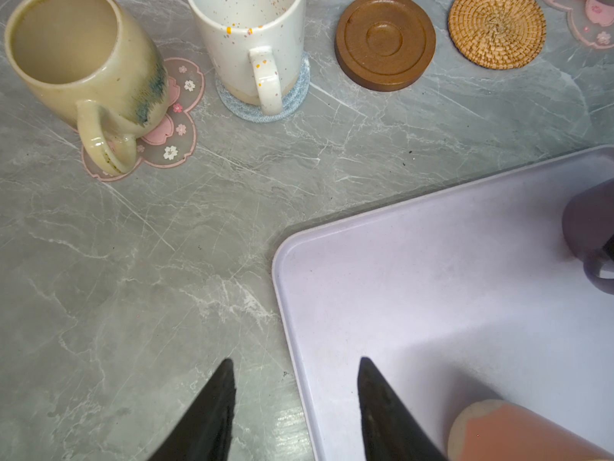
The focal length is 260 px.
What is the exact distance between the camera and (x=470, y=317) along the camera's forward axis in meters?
0.250

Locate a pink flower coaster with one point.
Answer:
(175, 131)

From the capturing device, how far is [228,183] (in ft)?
0.863

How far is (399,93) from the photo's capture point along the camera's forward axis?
0.938ft

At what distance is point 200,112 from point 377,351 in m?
0.289

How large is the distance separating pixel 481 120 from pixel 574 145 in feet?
0.324

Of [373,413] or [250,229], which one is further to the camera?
[250,229]

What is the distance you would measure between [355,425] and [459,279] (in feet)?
0.517

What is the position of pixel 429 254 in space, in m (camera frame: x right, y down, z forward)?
(0.118, 0.021, 0.258)

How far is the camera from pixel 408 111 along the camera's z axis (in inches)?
11.14

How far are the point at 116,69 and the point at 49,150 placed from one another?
0.156 m

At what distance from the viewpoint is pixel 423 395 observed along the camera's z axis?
23.8 cm

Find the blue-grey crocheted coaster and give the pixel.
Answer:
(287,104)

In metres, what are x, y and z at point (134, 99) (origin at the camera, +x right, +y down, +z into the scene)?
(-0.142, -0.100, 0.204)

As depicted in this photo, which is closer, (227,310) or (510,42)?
(227,310)

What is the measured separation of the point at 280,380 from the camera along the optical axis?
0.776 feet

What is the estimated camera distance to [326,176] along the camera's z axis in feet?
0.880

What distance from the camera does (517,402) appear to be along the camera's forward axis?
0.792 ft

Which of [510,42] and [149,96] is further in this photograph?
[510,42]
